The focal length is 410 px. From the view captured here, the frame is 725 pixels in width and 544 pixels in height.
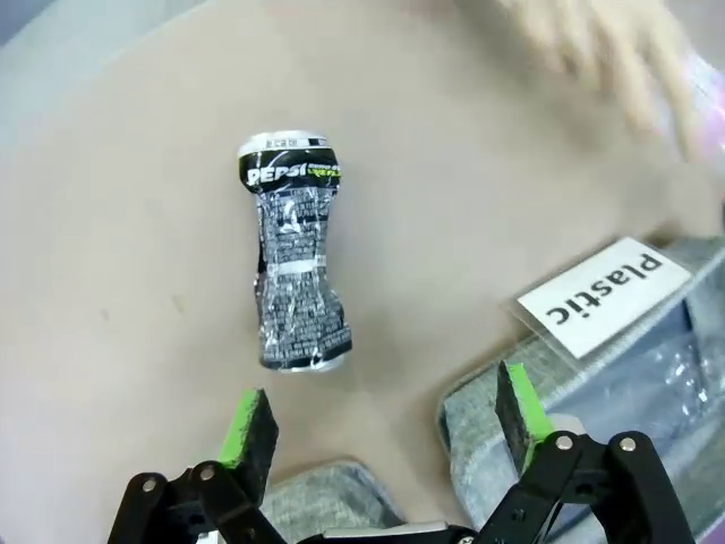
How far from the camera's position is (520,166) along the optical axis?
0.27m

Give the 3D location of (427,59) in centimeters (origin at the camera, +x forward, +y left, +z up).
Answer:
(25.6, -4.5, 15.2)

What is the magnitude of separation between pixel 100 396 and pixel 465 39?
372mm

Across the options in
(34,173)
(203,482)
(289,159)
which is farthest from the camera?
(34,173)

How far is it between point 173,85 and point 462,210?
215 millimetres

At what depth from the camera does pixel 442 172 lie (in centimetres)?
26.6

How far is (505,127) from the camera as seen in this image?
0.27 m

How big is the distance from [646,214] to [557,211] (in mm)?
98

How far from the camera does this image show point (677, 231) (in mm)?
296

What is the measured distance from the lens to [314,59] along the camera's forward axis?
0.25m

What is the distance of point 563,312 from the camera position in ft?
0.81

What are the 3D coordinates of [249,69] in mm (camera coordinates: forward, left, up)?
(242, 75, 138)

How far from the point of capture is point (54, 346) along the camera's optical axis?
24.1 centimetres

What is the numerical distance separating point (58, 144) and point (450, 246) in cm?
29.2

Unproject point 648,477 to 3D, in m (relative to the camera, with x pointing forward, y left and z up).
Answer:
(0.072, -0.067, -0.047)

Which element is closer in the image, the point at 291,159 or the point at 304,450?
the point at 291,159

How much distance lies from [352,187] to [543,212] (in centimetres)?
13.9

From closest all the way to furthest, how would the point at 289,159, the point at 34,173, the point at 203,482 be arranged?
the point at 203,482
the point at 289,159
the point at 34,173

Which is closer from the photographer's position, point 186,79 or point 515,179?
point 186,79

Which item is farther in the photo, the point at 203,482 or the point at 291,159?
the point at 291,159

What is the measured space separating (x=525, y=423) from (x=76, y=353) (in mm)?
289

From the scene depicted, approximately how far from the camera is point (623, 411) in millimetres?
300

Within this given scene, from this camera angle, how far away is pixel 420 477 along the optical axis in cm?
28.6
